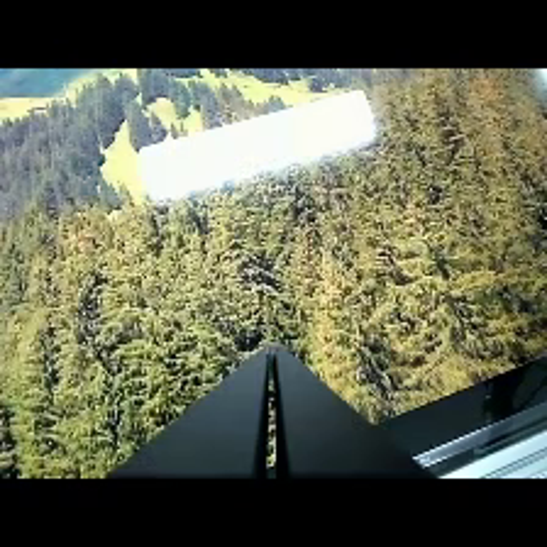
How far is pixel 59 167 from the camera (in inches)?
20.09

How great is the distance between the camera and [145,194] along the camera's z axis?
51.2 centimetres

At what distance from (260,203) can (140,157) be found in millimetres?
114

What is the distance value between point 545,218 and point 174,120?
36.3cm

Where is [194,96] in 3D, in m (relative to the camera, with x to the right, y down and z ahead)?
(-0.056, -0.171, 0.539)

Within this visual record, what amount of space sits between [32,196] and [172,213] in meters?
0.119

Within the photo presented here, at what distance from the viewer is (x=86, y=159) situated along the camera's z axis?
513mm

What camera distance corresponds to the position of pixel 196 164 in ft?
1.724

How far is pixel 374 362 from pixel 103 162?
29.4 centimetres

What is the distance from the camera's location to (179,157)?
1.723 feet

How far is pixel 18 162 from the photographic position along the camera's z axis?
0.511 m

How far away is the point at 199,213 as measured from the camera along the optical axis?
0.515 metres

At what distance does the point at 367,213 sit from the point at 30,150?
30.5 cm

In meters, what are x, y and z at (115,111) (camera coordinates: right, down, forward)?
(-0.125, -0.154, 0.525)

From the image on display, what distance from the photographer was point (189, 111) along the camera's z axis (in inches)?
21.08

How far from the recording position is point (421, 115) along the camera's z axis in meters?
0.569

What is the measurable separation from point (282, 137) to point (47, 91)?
214 millimetres

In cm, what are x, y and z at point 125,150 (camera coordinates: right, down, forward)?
(-11.4, -11.7, 51.9)
